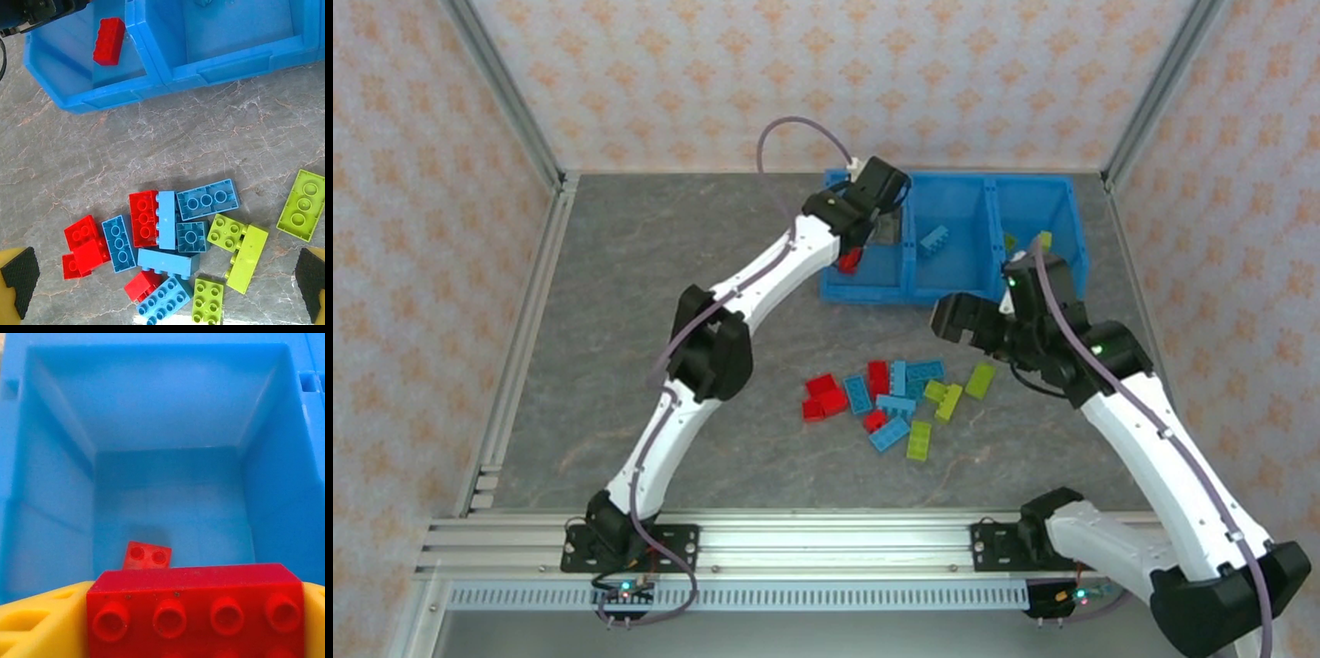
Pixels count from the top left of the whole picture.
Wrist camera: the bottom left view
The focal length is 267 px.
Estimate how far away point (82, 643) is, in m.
0.080
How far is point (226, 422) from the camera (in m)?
0.202
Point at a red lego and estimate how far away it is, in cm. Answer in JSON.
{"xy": [193, 603], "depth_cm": 7.4}
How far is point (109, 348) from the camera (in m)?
0.132
